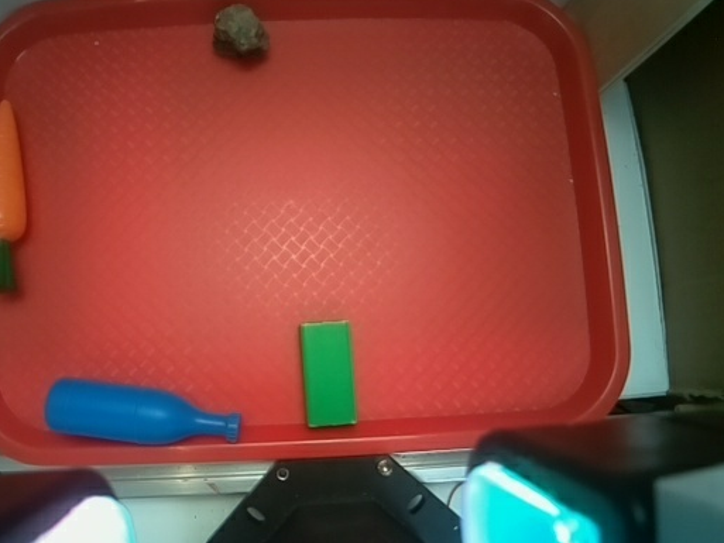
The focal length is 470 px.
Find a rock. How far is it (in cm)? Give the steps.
Position in the image: (239, 30)
Opposite edges: (213, 32), (266, 32)
Size in the image = 266 - 213 = 53 px
Actual size: about 3.3 cm
Depth = focal length * actual size / size in the image = 470 * 3.3 / 53 = 29.3 cm
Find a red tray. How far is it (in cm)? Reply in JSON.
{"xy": [594, 202], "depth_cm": 29.8}
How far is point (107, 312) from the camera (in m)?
0.291
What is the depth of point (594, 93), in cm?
29.8
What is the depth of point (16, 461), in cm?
28.4
